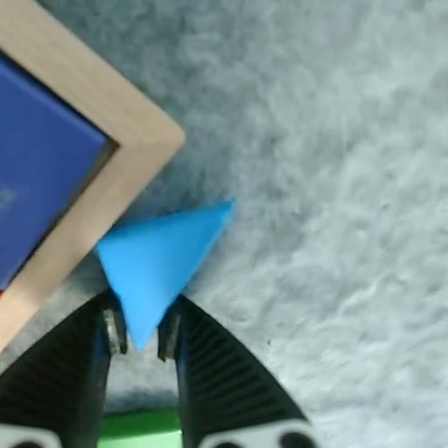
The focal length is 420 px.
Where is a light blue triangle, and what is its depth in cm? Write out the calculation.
Location: (161, 253)
Endpoints: (117, 227), (191, 277)
Size in pixels = √((191 - 117)² + (277 - 227)²) = 89 px
Physical size ≈ 2.2 cm
Depth = focal length · physical size / size in pixels = 420 · 2.2 / 89 = 10.4 cm
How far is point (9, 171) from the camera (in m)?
0.09
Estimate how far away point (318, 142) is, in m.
0.10
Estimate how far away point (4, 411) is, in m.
0.08
